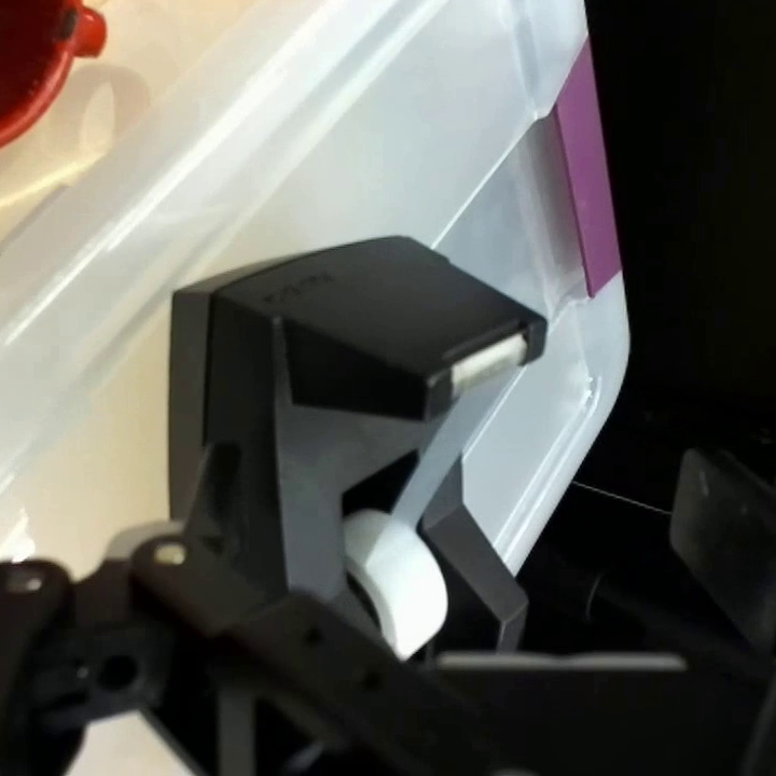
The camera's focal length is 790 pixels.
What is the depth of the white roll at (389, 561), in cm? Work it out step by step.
Real size ≈ 3.5 cm
Endpoints: (363, 511), (430, 638)
Size in pixels = √((430 − 363)² + (638 − 511)²) = 144 px
Distance = focal length × real size ÷ size in pixels = 790 × 3.5 ÷ 144 = 19.2 cm
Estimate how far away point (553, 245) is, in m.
0.31
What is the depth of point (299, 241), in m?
0.20
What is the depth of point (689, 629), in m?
0.69
